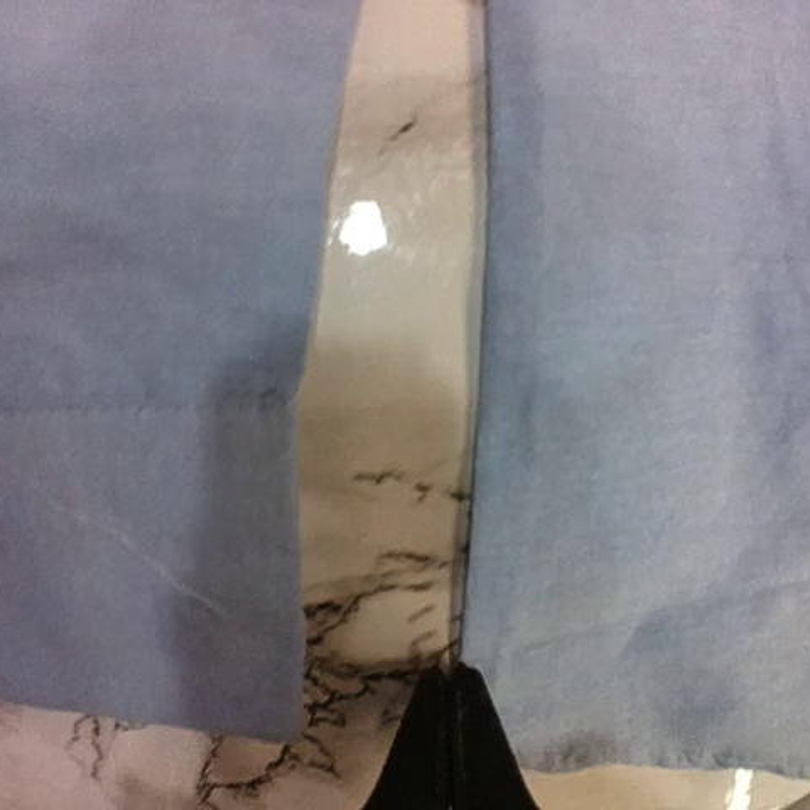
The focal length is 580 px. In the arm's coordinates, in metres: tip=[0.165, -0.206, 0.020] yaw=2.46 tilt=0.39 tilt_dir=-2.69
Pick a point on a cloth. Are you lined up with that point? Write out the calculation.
Cloth: pixel (731, 566)
Going straight down, the gripper lands at: (447, 690)
Error right in the picture ~ 0.056 m
Error up in the picture ~ 0.018 m
Picture right, in the arm's axes = (cos(yaw), sin(yaw)) = (cos(2.46), sin(2.46)) = (-0.777, 0.630)
Picture up, in the arm's axes = (-sin(yaw), cos(yaw)) = (-0.630, -0.777)
Move = error right * picture right + error up * picture up = 0.056 * (-0.777, 0.630) + 0.018 * (-0.630, -0.777) = (-0.055, 0.021) m
Goal = tip + move = (0.165, -0.206) + (-0.055, 0.021) = (0.110, -0.185) m
Length of the move = sqrt((-0.055)**2 + 0.021**2) = 0.059 m
Lined up (within 0.02 m)? 0.059 >= 0.02, so no
